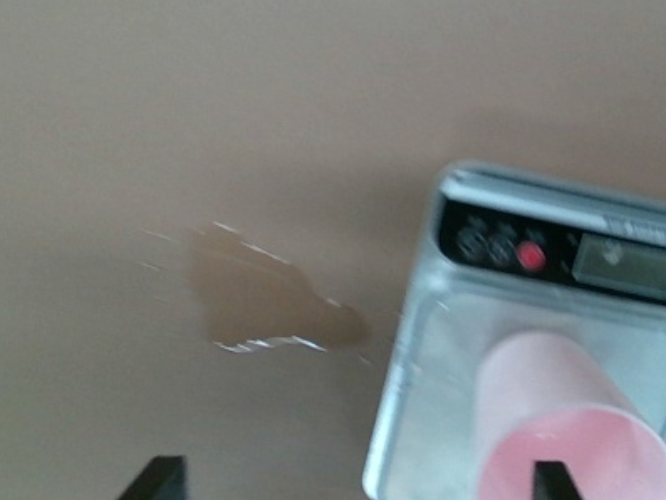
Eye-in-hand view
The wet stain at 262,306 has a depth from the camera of 0.358 metres.
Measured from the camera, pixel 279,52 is 0.308 metres away.
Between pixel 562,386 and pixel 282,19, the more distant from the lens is pixel 282,19.
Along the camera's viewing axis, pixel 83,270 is 0.362 metres out.
